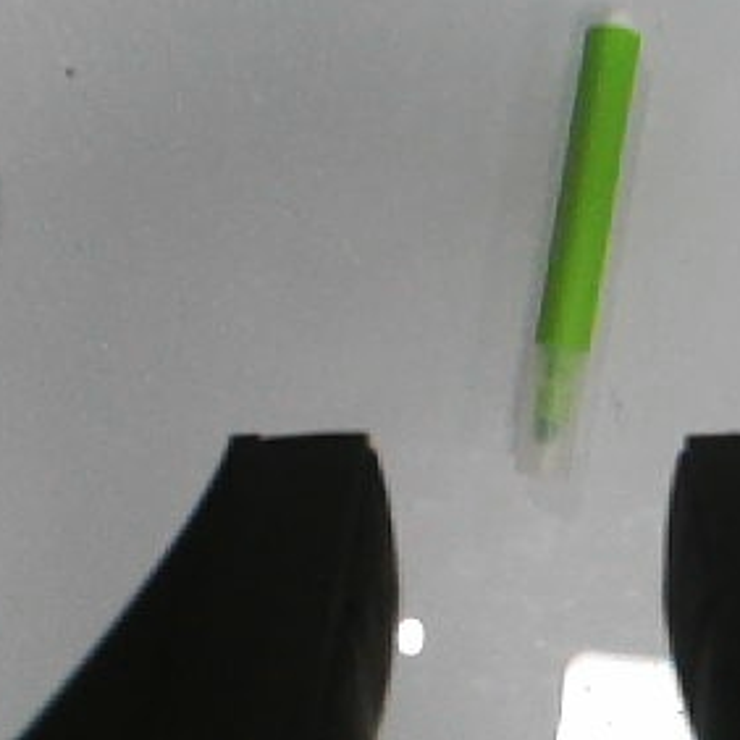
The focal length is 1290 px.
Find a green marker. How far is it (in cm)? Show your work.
Location: (573, 284)
Endpoints: (543, 466), (617, 20)
Span in the image = sqrt((617 - 543)^2 + (466 - 20)^2) = 452 px
Physical span: about 12.6 cm
Depth = focal length * physical span / span in the image = 1290 * 12.6 / 452 = 36.0 cm
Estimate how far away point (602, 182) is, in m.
0.356
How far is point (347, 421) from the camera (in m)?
0.359
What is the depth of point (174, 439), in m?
0.358
